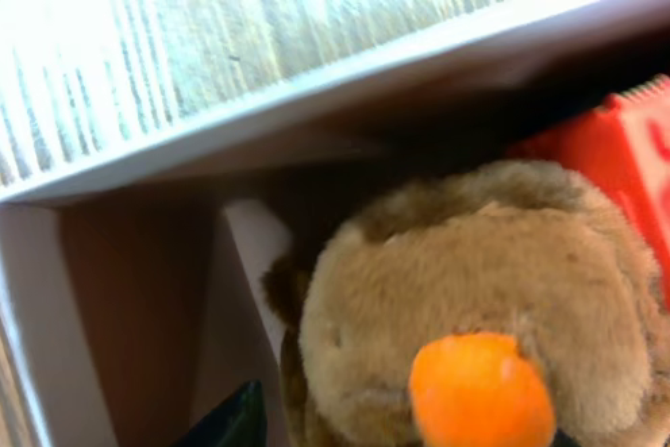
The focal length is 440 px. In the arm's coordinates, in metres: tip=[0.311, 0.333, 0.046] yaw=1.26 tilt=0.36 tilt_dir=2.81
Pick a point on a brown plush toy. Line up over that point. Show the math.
Brown plush toy: at (499, 250)
Going straight down, the gripper lands at: (378, 402)
Gap right in the picture: about 0.020 m
Gap up in the picture: about 0.035 m
Picture right, in the arm's axes = (cos(yaw), sin(yaw)) = (cos(1.26), sin(1.26)) = (0.306, 0.952)
Picture up, in the arm's axes = (-sin(yaw), cos(yaw)) = (-0.952, 0.306)
Move = gap right * picture right + gap up * picture up = 0.020 * (0.306, 0.952) + 0.035 * (-0.952, 0.306) = (-0.027, 0.030) m
Target = tip + move = (0.311, 0.333) + (-0.027, 0.030) = (0.284, 0.363) m
Length of the move = sqrt((-0.027)^2 + 0.030^2) = 0.040 m
Lined up before the move (within 0.02 m)? 0.040 >= 0.02, so no
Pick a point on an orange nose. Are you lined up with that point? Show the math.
Orange nose: at (484, 412)
Going straight down, the gripper lands at: (378, 402)
Gap right in the picture: about 0.016 m
Gap up in the picture: about 0.012 m, ignoring height (the point only appears below the landing spot because of the viewpoint)
Picture right, in the arm's axes = (cos(yaw), sin(yaw)) = (cos(1.26), sin(1.26)) = (0.306, 0.952)
Picture up, in the arm's axes = (-sin(yaw), cos(yaw)) = (-0.952, 0.306)
Move = gap right * picture right + gap up * picture up = 0.016 * (0.306, 0.952) + 0.012 * (-0.952, 0.306) = (-0.007, 0.019) m
Target = tip + move = (0.311, 0.333) + (-0.007, 0.019) = (0.304, 0.352) m
Length of the move = sqrt((-0.007)^2 + 0.019^2) = 0.02025 m
Lined up (within 0.02 m)? 0.02025 >= 0.02, so no
